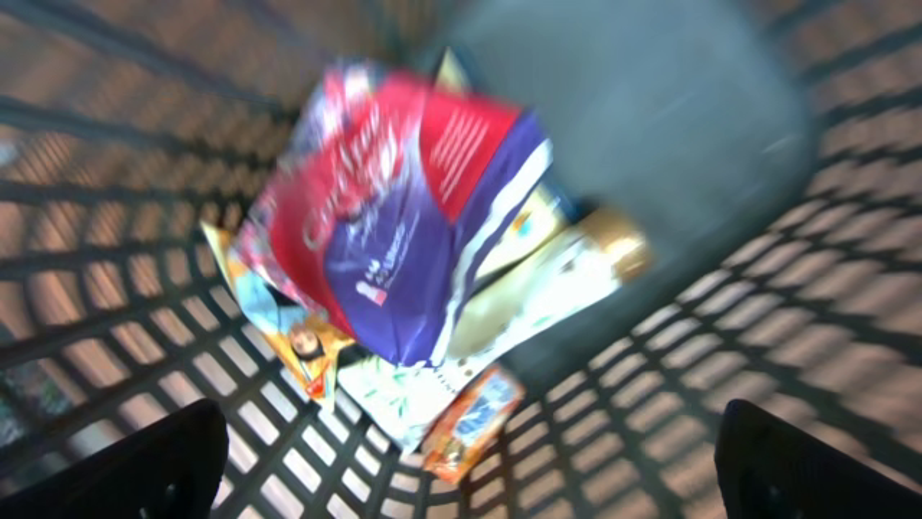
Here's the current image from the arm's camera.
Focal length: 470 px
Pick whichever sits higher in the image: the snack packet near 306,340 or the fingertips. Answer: the snack packet near 306,340
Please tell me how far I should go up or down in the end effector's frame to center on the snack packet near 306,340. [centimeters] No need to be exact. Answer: down by 9 cm
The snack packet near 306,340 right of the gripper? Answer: no
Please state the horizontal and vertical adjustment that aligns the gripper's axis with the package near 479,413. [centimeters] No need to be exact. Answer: right by 1 cm and down by 14 cm
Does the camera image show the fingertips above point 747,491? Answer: yes
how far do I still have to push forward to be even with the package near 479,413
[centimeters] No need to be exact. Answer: 15 cm
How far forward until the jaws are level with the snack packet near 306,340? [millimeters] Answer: 148 mm
